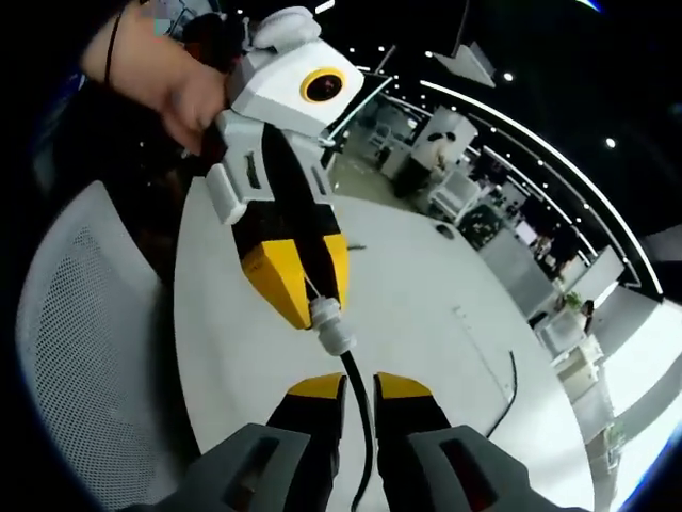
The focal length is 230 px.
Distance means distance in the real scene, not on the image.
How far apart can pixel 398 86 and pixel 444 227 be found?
217.85 inches

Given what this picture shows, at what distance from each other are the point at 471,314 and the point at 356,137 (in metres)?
4.916

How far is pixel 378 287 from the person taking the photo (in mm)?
454

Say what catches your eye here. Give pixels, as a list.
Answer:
- thin black cable (352,373)

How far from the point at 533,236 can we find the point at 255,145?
3.675 meters

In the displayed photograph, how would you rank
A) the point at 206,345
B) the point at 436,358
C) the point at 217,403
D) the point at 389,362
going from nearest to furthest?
the point at 217,403
the point at 206,345
the point at 389,362
the point at 436,358

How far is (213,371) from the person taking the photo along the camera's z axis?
20.0 cm

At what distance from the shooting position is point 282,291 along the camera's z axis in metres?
0.104

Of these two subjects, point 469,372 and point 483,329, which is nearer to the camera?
point 469,372

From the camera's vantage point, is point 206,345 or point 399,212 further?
point 399,212

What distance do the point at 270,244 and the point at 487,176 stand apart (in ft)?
12.362

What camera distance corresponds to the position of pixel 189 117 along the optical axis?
0.094 meters

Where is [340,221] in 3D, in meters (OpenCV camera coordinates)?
(-0.029, -0.112, 0.567)

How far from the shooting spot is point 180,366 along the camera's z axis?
0.180 meters

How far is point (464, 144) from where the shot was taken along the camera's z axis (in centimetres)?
431.6

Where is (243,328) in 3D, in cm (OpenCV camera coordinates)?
(-13.9, 8.1, 25.9)

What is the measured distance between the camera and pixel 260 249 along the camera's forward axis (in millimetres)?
96

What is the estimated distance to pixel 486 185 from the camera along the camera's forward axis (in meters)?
2.924
